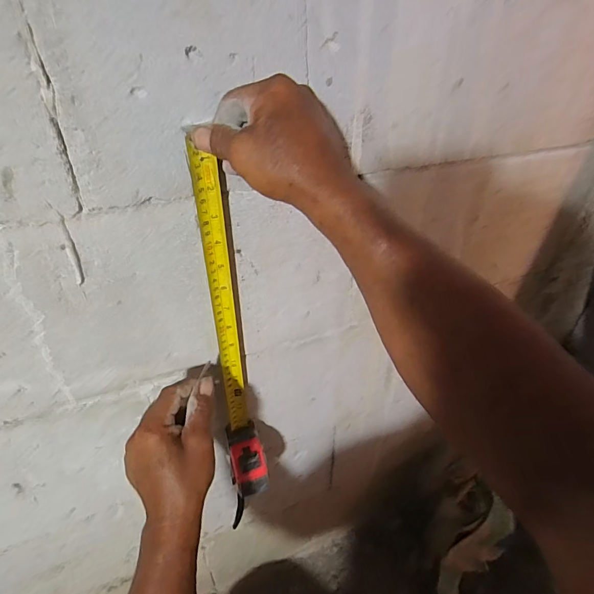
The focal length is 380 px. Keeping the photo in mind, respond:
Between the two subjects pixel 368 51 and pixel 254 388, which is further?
pixel 254 388

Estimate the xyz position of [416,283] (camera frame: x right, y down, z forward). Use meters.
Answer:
(0.070, -0.008, 0.224)

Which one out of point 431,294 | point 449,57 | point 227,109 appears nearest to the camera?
point 431,294

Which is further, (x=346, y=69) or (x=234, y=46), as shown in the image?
(x=346, y=69)

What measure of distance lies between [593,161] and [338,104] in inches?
16.37

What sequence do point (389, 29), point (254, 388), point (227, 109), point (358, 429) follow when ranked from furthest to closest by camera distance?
1. point (358, 429)
2. point (254, 388)
3. point (389, 29)
4. point (227, 109)

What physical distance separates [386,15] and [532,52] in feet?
0.608

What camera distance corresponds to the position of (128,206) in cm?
31.6

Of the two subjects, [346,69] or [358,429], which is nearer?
[346,69]

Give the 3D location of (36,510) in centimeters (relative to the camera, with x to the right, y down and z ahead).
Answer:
(-30.8, 25.3, 45.5)

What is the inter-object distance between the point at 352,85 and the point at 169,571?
42.6 cm

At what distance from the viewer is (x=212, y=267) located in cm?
36.5

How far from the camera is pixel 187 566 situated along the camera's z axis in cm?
30.7

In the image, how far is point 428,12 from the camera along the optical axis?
32.8cm

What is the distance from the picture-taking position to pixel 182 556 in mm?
306

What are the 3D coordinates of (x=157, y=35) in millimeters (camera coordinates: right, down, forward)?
(-96, -180, 264)

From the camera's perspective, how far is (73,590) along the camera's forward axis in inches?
22.70

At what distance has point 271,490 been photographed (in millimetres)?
661

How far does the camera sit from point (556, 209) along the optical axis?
0.554 meters

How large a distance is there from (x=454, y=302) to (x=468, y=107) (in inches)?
11.18

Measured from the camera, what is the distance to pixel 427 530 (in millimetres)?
800

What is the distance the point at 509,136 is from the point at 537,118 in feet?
0.141

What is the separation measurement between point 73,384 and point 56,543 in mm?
276
